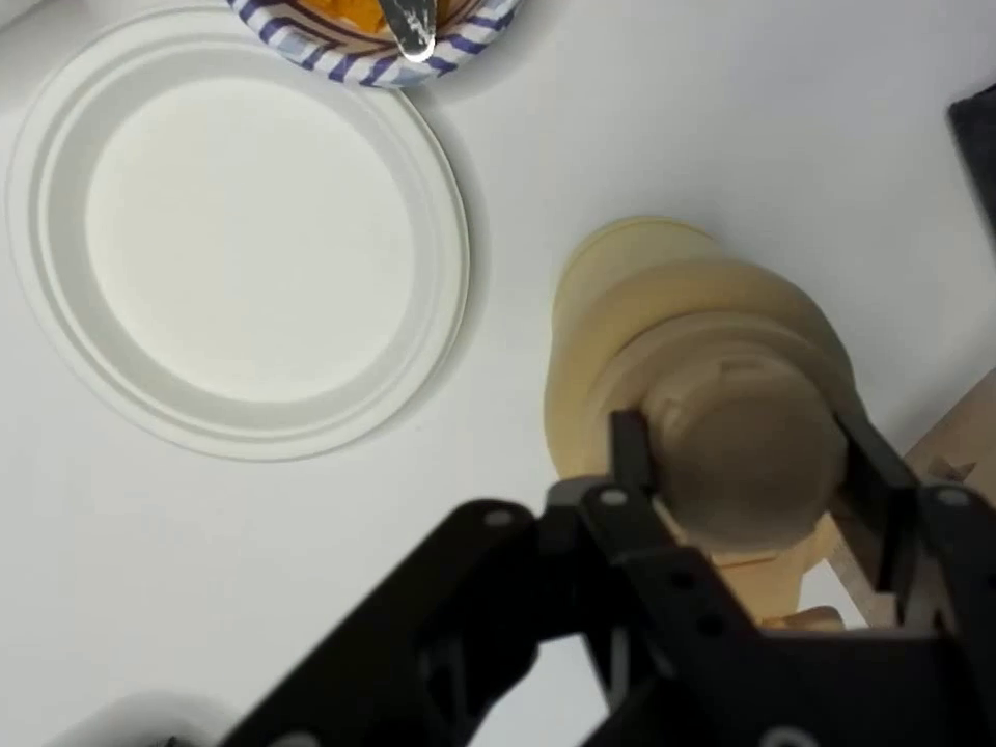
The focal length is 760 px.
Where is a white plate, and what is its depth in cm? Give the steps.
Pixel: (246, 239)
Edge pixels: (18, 140), (451, 348)
Apparent size = sqrt((451 - 18)^2 + (348 - 140)^2) = 480 px
Real size: about 22.4 cm
Distance = focal length * real size / apparent size = 760 * 22.4 / 480 = 35.5 cm
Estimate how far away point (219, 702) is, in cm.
46.7
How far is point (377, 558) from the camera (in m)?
0.44
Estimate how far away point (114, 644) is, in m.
0.46
